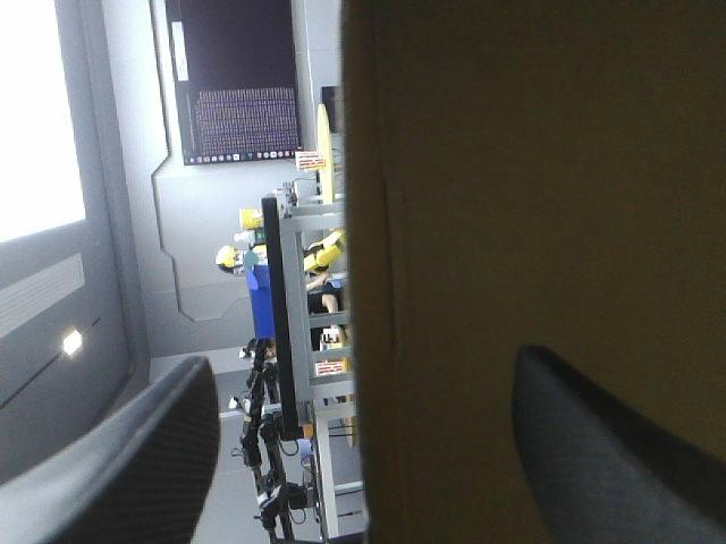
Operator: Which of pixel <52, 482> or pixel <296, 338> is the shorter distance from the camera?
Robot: pixel <52, 482>
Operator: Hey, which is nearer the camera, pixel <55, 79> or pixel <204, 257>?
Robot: pixel <55, 79>
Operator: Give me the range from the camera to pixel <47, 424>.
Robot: around 3.56 m
